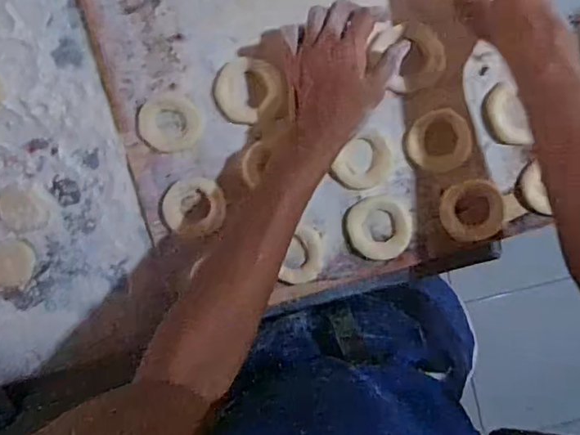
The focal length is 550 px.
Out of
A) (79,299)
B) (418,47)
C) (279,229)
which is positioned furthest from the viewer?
(79,299)

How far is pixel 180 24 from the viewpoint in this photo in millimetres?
544

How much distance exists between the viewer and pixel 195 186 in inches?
21.86

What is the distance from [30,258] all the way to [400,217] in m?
0.386

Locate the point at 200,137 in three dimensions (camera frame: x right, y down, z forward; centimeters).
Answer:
(-9.1, -8.0, 55.4)

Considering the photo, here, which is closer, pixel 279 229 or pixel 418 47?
pixel 279 229

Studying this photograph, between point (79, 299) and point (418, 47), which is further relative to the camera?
point (79, 299)

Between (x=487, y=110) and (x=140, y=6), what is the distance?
0.361m

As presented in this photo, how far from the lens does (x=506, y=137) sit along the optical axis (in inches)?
21.21

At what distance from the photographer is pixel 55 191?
57.8 centimetres

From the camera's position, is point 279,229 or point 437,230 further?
point 437,230

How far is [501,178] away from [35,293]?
49.8 cm

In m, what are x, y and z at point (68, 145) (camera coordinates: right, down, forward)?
(-0.229, -0.074, 0.569)

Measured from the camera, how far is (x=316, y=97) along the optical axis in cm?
47.0

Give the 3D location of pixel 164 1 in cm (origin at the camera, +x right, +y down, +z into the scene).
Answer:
(-12.4, -21.4, 54.5)

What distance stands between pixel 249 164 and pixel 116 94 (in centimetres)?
15.3

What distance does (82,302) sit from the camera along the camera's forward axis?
0.586 m

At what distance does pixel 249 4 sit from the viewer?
0.540 metres

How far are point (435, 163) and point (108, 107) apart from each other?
0.336 meters

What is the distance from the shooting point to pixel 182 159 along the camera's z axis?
55.6 cm

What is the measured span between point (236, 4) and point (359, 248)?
270 millimetres

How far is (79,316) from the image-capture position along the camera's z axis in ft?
1.928

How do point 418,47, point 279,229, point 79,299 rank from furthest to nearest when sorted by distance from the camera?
point 79,299 → point 418,47 → point 279,229
